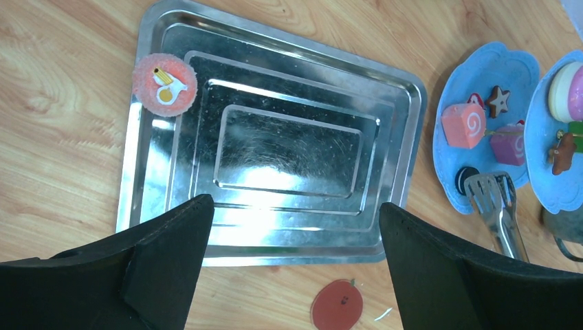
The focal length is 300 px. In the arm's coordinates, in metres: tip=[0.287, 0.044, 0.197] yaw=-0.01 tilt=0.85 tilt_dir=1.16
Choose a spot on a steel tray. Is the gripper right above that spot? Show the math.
Steel tray: pixel (292, 141)
Going straight down, the gripper lands at: (227, 166)
Gap right in the image ~ 0.075 m
Gap up in the image ~ 0.028 m
Image right, in the arm's axes = (cos(yaw), sin(yaw)) = (cos(-0.01), sin(-0.01)) = (1.000, -0.010)
Image up, in the arm's axes = (-sin(yaw), cos(yaw)) = (0.010, 1.000)
Move = gap right * image right + gap up * image up = 0.075 * (1.000, -0.010) + 0.028 * (0.010, 1.000) = (0.075, 0.027) m
Goal = tip + move = (0.287, 0.044) + (0.075, 0.027) = (0.362, 0.071) m
Distance to move = sqrt(0.075**2 + 0.027**2) = 0.080 m
Lined up (within 0.02 m)? 0.080 >= 0.02, so no
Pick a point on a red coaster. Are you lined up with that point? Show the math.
Red coaster: pixel (337, 305)
Going straight down, the gripper lands at: (227, 166)
Gap right in the image ~ 0.151 m
Gap up in the image ~ -0.199 m
Image right, in the arm's axes = (cos(yaw), sin(yaw)) = (cos(-0.01), sin(-0.01)) = (1.000, -0.010)
Image up, in the arm's axes = (-sin(yaw), cos(yaw)) = (0.010, 1.000)
Move = gap right * image right + gap up * image up = 0.151 * (1.000, -0.010) + (-0.199) * (0.010, 1.000) = (0.149, -0.201) m
Goal = tip + move = (0.287, 0.044) + (0.149, -0.201) = (0.436, -0.157) m
Distance to move = sqrt(0.149**2 + (-0.201)**2) = 0.250 m
Lined up (within 0.02 m)? 0.250 >= 0.02, so no
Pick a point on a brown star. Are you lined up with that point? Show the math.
Brown star: pixel (562, 152)
Going straight down, the gripper lands at: (227, 166)
Gap right in the image ~ 0.375 m
Gap up in the image ~ 0.021 m
Image right, in the arm's axes = (cos(yaw), sin(yaw)) = (cos(-0.01), sin(-0.01)) = (1.000, -0.010)
Image up, in the arm's axes = (-sin(yaw), cos(yaw)) = (0.010, 1.000)
Move = gap right * image right + gap up * image up = 0.375 * (1.000, -0.010) + 0.021 * (0.010, 1.000) = (0.375, 0.017) m
Goal = tip + move = (0.287, 0.044) + (0.375, 0.017) = (0.662, 0.061) m
Distance to move = sqrt(0.375**2 + 0.017**2) = 0.375 m
Lined up (within 0.02 m)? 0.375 >= 0.02, so no
